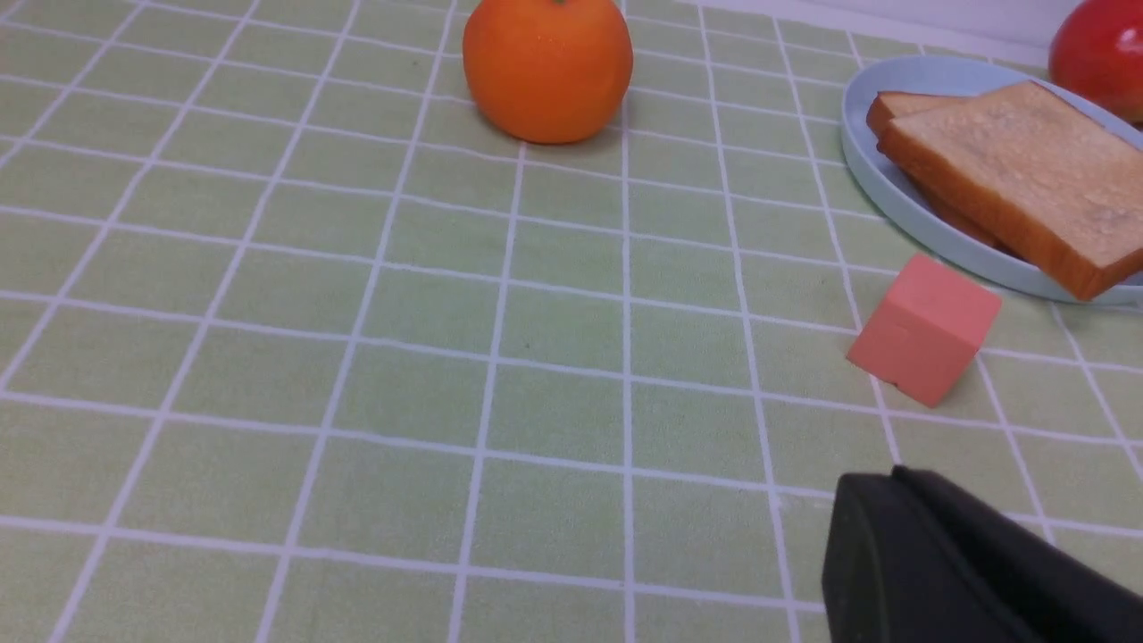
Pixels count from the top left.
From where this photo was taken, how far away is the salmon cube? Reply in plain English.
Roughly 28.3 cm from the viewpoint.
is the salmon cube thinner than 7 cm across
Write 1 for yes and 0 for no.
1
